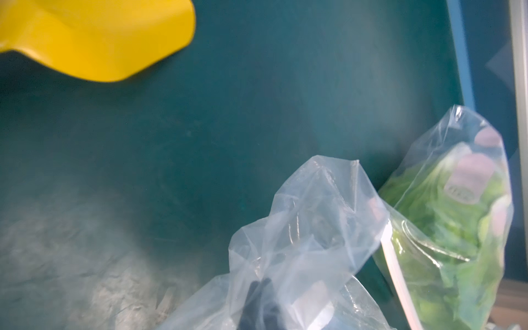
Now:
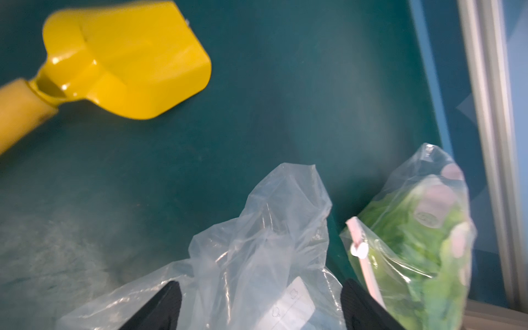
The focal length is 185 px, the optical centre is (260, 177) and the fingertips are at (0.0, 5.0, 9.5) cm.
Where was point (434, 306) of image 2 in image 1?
[468, 291]
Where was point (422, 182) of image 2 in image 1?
[451, 152]
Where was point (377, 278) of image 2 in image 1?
[401, 262]
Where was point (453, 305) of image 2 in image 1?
[488, 289]
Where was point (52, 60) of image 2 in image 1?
out of view
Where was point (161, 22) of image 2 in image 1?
out of view
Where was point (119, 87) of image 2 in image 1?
[61, 32]
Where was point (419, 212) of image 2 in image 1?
[450, 186]
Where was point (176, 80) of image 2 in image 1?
[147, 29]
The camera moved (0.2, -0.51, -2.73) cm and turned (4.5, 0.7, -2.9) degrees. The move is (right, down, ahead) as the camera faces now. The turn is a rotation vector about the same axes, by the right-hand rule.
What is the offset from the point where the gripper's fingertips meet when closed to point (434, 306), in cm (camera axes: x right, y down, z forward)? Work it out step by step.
Match in image 1: (468, 291)
Lens distortion: small
Corrected for the turn = (468, 291) rotated by (-4.5, -0.7, 2.9) degrees = (468, 321)
Parallax in x = 468 - 434 = 34 px
Pixels from centre = 468 - 260 = 208 px
Depth = (focal length × move right - pixels from centre × move ahead) / parallax = (185 × 0.2 - 208 × (-2.73)) / 34 = (37 - (-567.84)) / 34 = 604.84 / 34 = 17.8 cm
Right of the camera ≈ 16.9 cm
Down from the camera ≈ 11.6 cm
Offset = (right, down, depth) - fingertips = (16.9, 11.6, 17.8) - (0.0, 5.0, 9.5) = (16.9, 6.6, 8.3) cm
Would closing now pinch that exact spot? no
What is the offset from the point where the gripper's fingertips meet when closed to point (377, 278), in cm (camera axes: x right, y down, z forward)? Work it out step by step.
Match in image 1: (401, 262)
Lens distortion: small
Corrected for the turn = (401, 262) rotated by (-4.5, -0.7, 2.9) degrees = (398, 287)
Parallax in x = 398 - 377 = 21 px
Pixels from centre = 398 - 260 = 138 px
Depth = (focal length × move right - pixels from centre × move ahead) / parallax = (185 × 0.2 - 138 × (-2.73)) / 21 = (37 - (-376.74)) / 21 = 413.74 / 21 = 19.7 cm
Right of the camera ≈ 12.5 cm
Down from the camera ≈ 10.0 cm
Offset = (right, down, depth) - fingertips = (12.5, 10.0, 19.7) - (0.0, 5.0, 9.5) = (12.5, 5.0, 10.2) cm
Would closing now pinch that exact spot? no
